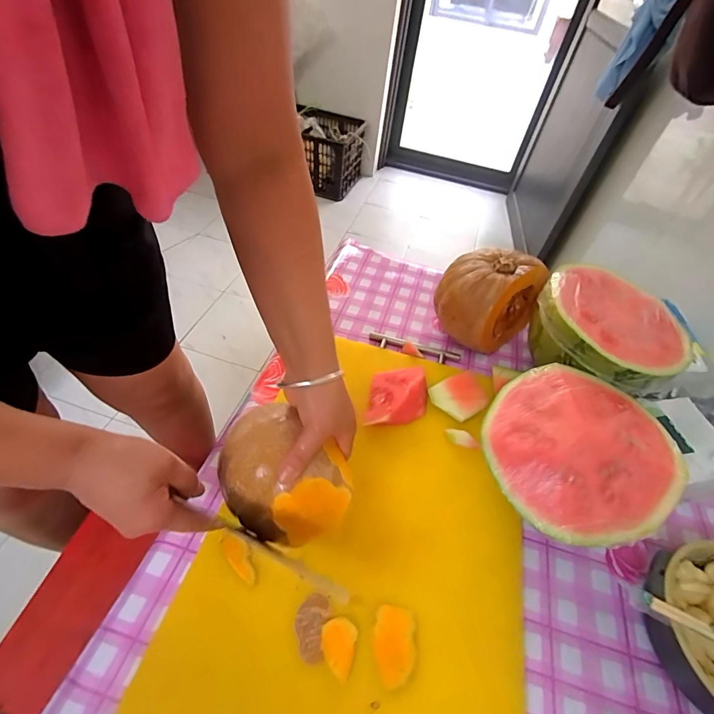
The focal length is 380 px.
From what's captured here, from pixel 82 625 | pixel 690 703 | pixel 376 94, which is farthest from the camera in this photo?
pixel 376 94

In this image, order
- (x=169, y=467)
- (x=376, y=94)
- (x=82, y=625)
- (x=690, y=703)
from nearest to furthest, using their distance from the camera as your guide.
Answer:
(x=169, y=467)
(x=690, y=703)
(x=82, y=625)
(x=376, y=94)

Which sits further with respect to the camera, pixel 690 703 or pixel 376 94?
pixel 376 94

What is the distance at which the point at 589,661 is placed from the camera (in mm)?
386

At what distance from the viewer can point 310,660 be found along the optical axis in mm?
353

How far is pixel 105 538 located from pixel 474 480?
23.73 inches

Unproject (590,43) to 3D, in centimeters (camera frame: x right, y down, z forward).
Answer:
(94.7, -127.3, 152.9)

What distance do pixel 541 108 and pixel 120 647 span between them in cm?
240.3

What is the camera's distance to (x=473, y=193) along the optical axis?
2092 millimetres

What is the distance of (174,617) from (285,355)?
0.271 meters

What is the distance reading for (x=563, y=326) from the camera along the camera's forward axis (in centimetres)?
49.5

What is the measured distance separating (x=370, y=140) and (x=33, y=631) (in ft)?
7.115

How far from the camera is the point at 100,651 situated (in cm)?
35.8

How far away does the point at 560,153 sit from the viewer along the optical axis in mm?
1678

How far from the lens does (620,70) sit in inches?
43.27

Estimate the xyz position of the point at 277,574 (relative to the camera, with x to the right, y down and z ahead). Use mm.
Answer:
(-81, 221, 396)

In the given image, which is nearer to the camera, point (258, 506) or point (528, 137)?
point (258, 506)

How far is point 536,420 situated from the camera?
1.427ft

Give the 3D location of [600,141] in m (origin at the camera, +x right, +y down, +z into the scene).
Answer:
(0.772, -0.682, 1.202)

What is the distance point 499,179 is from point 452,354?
199.5 cm

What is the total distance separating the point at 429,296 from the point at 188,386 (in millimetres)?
461

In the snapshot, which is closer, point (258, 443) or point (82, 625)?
point (258, 443)

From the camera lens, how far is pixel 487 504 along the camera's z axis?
1.512ft
